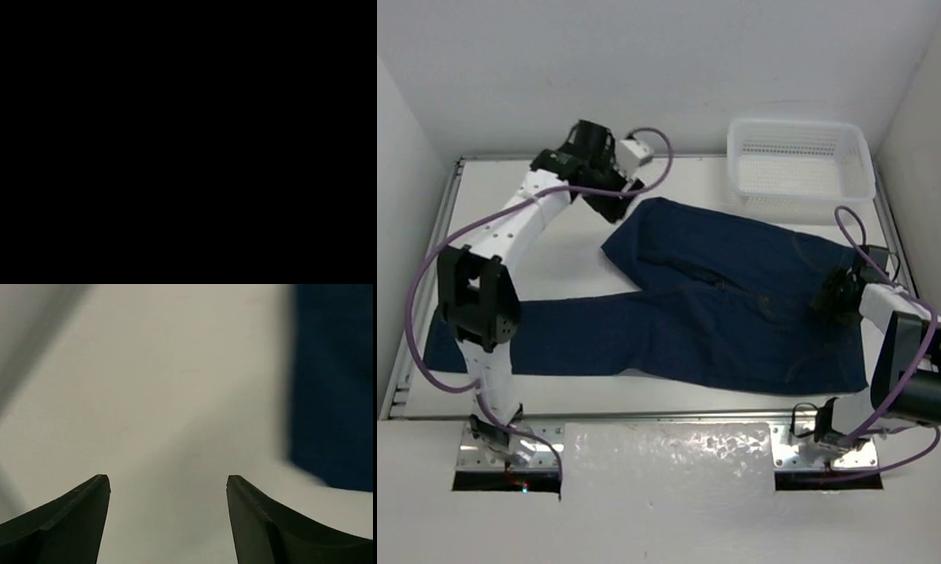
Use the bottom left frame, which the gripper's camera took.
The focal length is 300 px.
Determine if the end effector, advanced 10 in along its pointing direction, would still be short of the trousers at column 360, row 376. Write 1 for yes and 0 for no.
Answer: 0
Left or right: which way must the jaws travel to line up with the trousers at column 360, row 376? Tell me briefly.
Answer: From the hand's current position, the trousers at column 360, row 376 is to the right.
